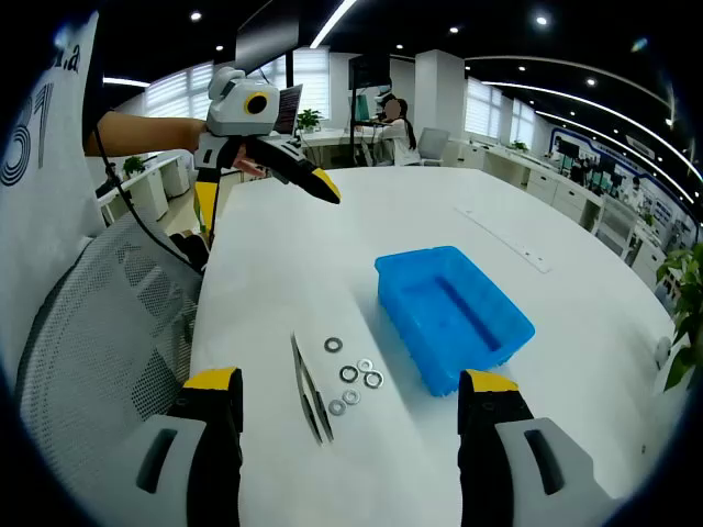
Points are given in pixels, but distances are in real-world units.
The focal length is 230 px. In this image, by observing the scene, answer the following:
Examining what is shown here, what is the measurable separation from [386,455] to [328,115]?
4591 millimetres

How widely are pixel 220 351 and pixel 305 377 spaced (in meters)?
0.105

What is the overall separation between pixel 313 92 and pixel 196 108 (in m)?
2.180

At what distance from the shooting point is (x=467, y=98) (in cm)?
361.7

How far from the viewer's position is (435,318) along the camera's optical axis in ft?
0.867

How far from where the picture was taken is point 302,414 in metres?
0.174

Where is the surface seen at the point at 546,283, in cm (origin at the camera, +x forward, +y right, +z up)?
(31.8, 35.4, -2.8)

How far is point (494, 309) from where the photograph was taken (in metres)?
0.234

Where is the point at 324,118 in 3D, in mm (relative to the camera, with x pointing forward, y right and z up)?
(3618, -532, 2776)

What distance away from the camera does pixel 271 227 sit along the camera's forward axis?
44.9cm

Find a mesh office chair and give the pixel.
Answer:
(89,352)

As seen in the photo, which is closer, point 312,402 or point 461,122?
point 312,402

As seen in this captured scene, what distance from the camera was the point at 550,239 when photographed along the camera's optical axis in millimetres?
456

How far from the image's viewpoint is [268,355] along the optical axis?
22.3 centimetres

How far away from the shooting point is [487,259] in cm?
37.4

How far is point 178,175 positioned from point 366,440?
418.4 centimetres

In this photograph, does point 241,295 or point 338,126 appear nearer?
point 241,295
